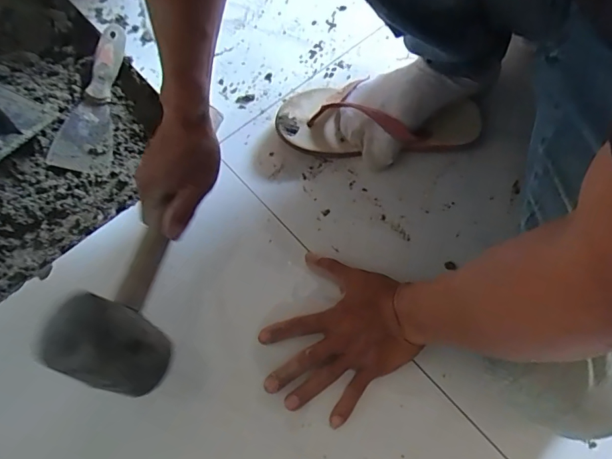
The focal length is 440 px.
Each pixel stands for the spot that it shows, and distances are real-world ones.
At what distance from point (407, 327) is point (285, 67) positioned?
37.9 centimetres

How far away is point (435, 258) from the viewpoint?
0.476m

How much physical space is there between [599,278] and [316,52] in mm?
496

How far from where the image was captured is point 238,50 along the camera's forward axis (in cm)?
59.1

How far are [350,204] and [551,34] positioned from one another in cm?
24.7

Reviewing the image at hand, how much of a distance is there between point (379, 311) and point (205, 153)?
22.0cm

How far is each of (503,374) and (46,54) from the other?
0.697 meters

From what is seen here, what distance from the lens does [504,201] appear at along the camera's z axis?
1.653 feet

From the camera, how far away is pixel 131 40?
591 mm

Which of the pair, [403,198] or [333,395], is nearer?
[333,395]

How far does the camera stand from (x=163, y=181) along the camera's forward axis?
38.3cm

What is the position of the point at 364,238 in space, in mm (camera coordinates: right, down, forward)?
(65, 10, 484)

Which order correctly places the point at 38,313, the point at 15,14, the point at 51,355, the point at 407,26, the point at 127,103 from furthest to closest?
the point at 15,14
the point at 127,103
the point at 38,313
the point at 407,26
the point at 51,355

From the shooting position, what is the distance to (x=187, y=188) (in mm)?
392

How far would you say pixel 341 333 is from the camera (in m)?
0.417

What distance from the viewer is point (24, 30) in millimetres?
643

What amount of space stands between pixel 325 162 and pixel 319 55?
0.551 feet

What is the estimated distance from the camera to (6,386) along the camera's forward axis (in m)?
0.465

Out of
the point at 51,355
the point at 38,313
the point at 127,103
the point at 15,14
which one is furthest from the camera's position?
the point at 15,14

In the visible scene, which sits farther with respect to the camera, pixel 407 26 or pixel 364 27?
pixel 364 27

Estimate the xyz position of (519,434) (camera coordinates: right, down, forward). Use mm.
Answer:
(199, 191, 411)

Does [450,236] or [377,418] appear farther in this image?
[450,236]

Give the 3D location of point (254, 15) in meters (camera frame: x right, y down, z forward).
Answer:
(-0.074, -0.305, 0.617)
